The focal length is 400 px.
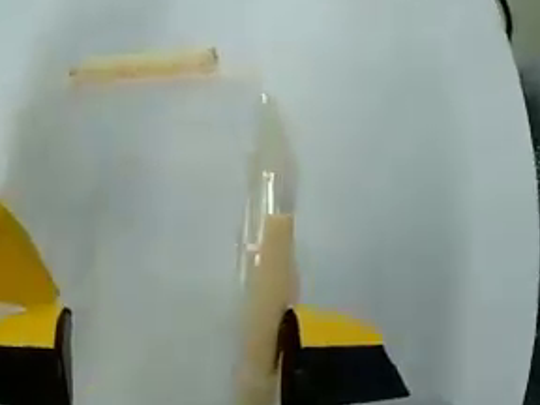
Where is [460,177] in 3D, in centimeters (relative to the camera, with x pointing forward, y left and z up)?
(19.1, -10.0, 0.9)

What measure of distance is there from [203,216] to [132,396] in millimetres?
107

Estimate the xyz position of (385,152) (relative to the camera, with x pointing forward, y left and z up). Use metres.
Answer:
(0.199, -0.060, 0.024)

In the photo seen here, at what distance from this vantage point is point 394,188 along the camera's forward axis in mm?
194

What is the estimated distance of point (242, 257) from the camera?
0.646 ft

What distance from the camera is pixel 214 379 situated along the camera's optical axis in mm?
185

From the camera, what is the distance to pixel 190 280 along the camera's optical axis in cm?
19.8

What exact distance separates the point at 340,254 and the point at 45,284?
0.132 meters

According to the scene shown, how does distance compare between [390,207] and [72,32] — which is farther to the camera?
[72,32]

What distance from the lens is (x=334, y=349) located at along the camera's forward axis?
96 mm

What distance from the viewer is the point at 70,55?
24.2cm

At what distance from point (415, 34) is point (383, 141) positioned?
7.2cm

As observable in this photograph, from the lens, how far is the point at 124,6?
0.806 feet

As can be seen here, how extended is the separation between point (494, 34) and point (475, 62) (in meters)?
0.028

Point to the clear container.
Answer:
(165, 272)

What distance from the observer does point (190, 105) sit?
8.65 inches

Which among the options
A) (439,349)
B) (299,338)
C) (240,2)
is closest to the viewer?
(299,338)

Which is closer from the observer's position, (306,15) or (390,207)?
(390,207)
